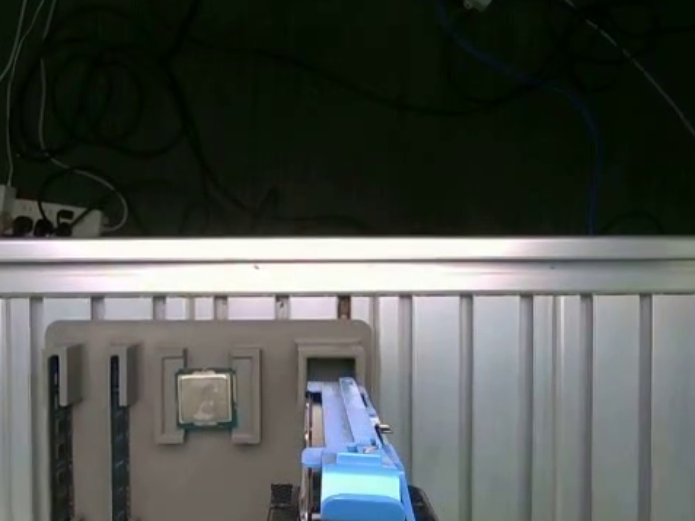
I'm curious how wide the processor at (x=204, y=399) is. (in metres) Roughly is fine. Number only.
0.04
For the disk at (x=363, y=507) and the grey holder plate at (x=142, y=512), which is farther from the camera?
grey holder plate
How far is the processor at (x=204, y=399) away from the grey holder plate at (x=142, y=512)? (in metres) Roughly is fine. Number only.
0.09
The processor at (x=204, y=399) — depth? (in metres) Roughly is fine. Number only.
0.35
